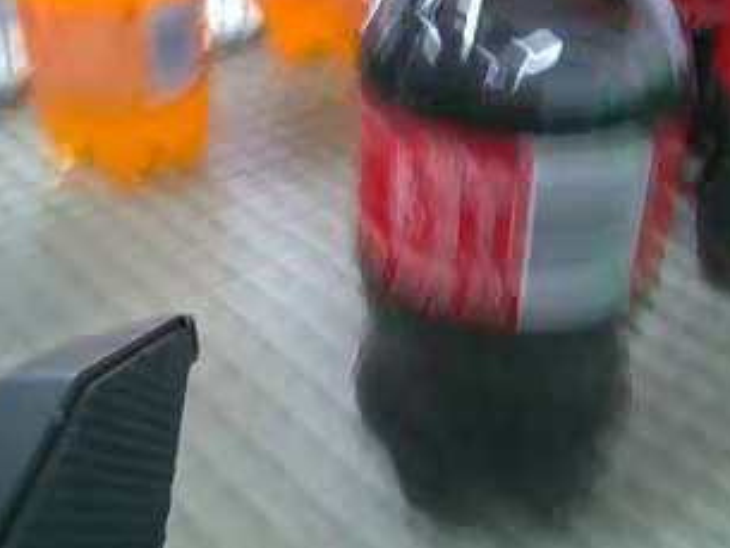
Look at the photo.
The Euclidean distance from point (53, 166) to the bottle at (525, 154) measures 24.5 centimeters.
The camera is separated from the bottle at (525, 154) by 16.8 centimeters.
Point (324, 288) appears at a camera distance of 30.0 centimeters.
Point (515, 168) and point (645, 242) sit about 3.9 centimeters from each other.
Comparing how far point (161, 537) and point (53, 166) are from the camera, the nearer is point (161, 537).
